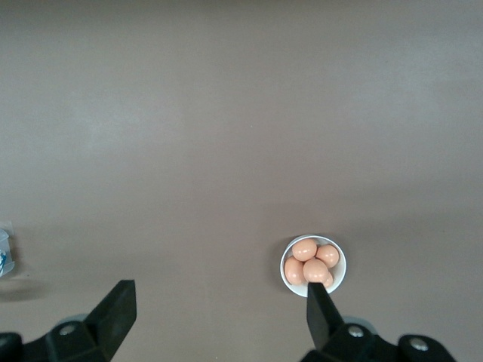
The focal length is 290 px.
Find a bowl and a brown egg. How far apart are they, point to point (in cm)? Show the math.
Bowl: pixel (337, 271), depth ~ 53.8 cm
Brown egg: pixel (304, 250), depth ~ 52.1 cm
Gap in the image plane ~ 7.8 cm
Depth gap = 53.8 - 52.1 = 1.7 cm
Total distance = sqrt(gap in the image plane**2 + depth gap**2) = sqrt(7.8**2 + 1.7**2) = 8.0 cm
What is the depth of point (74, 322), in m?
0.11
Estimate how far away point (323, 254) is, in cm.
53.0
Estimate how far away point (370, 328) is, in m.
0.59
